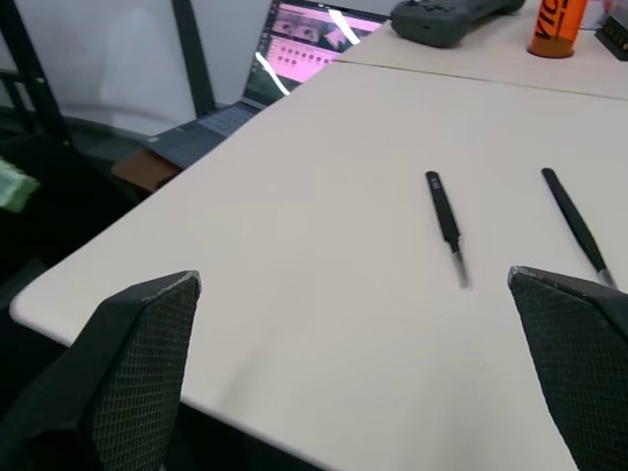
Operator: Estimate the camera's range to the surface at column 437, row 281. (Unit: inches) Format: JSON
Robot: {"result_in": 9.1}
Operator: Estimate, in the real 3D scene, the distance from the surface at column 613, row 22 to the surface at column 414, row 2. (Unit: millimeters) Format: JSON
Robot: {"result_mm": 222}
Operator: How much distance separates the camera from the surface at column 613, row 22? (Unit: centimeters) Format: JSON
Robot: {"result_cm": 50.8}
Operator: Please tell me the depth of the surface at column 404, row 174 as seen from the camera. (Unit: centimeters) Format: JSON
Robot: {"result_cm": 31.5}
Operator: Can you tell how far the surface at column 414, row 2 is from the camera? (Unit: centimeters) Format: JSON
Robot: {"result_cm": 55.4}
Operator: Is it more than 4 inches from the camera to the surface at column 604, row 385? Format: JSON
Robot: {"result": false}
